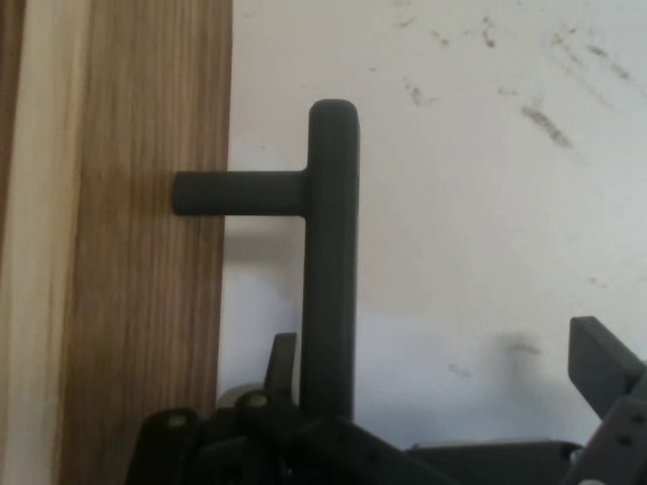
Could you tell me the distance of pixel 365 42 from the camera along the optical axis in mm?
253

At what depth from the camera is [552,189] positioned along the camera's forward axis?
9.26 inches

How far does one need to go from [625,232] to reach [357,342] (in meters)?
0.108

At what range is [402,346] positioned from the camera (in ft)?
0.772

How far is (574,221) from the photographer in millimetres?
232

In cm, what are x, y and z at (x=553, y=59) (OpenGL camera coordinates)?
(9.0, 7.2, -24.2)

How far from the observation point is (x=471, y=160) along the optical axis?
0.241 m

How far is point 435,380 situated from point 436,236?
5.5 centimetres

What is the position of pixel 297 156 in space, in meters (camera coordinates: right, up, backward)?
(-0.011, 0.035, -0.251)

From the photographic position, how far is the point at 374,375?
0.235 m

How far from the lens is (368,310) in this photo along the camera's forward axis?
0.239 m

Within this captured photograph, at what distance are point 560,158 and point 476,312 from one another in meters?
0.068

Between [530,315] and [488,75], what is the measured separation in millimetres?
96

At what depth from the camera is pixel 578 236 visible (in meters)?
0.232

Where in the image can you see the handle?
(332, 264)
